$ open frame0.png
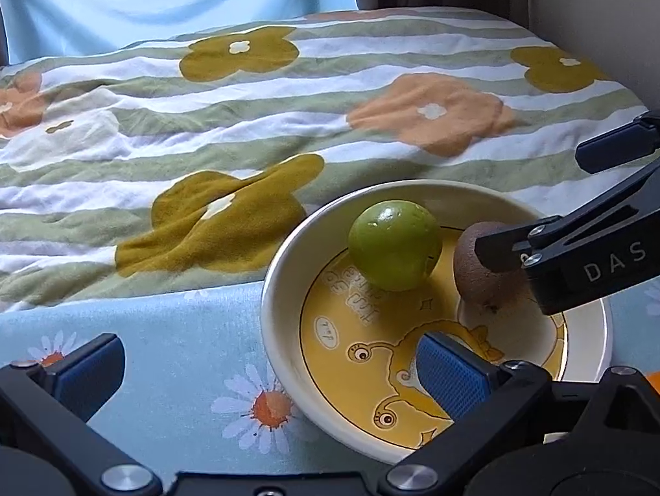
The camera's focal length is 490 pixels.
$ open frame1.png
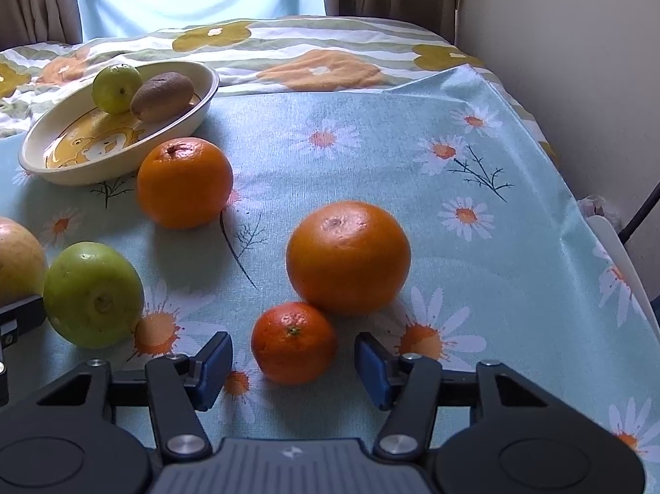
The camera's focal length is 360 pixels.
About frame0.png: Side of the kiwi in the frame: right.
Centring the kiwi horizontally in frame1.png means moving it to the right.
